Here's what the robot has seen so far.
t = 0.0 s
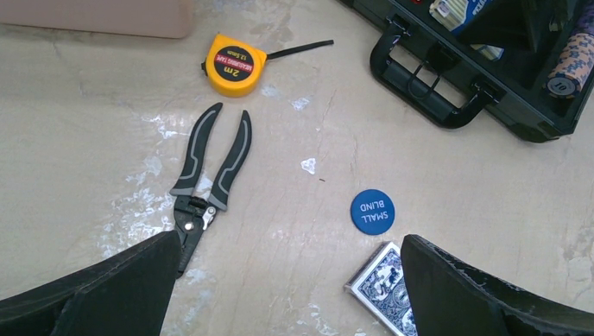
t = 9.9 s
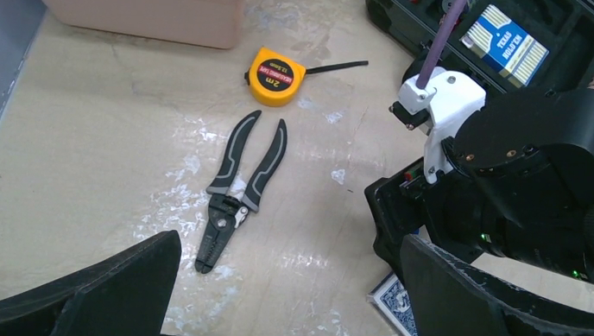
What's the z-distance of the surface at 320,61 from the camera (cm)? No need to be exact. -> Roughly 45 cm.
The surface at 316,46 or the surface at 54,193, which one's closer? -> The surface at 54,193.
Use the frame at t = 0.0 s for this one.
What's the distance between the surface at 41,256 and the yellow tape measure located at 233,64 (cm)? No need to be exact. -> Roughly 25 cm.
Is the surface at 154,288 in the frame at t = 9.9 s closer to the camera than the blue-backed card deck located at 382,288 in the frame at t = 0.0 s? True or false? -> True.
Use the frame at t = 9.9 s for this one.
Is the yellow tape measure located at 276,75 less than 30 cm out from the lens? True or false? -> False.
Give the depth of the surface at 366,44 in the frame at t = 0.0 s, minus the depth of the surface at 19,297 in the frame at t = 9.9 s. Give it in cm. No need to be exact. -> 36 cm.
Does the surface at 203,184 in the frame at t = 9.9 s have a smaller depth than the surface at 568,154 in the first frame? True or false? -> True.
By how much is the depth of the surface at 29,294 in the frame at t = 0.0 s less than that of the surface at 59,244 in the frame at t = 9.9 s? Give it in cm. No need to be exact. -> 26 cm.
